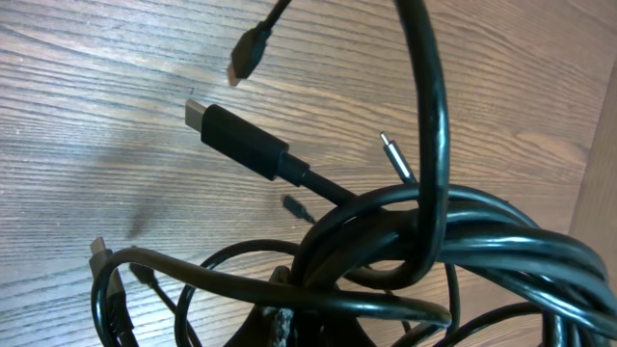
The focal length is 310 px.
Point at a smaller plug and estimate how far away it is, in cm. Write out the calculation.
Pixel: (249, 53)
Endpoints: (231, 85), (263, 22)
Apparent span = √((263 − 231)² + (85 − 22)²) = 71 px
True span ≈ 6.2 cm
Depth = focal length × true span / apparent span = 310 × 6.2 / 71 = 27.1 cm
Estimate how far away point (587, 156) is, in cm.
60.2
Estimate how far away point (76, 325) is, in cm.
25.0
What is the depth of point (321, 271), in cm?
7.4
